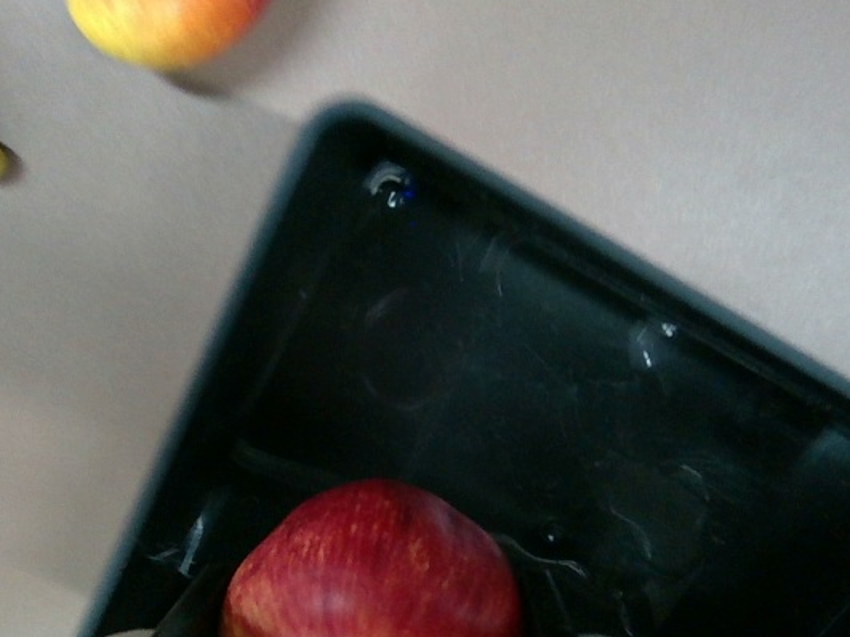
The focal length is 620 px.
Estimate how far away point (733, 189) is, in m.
0.242
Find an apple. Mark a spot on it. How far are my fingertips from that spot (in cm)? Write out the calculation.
Where the fingertips would meet: pixel (375, 612), depth ≈ 16.4 cm
Apple: pixel (162, 28), depth ≈ 19.1 cm
Ahead = object depth - fingertip depth = 19.1 - 16.4 = 2.7 cm
Right of the fingertips ≈ -6.8 cm
Down from the fingertips ≈ -17.1 cm
Distance = sqrt(ahead^2 + right^2 + down^2) = sqrt(2.7^2 + (-6.8)^2 + (-17.1)^2) = 18.6 cm
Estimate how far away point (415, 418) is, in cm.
27.7
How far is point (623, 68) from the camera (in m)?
0.229
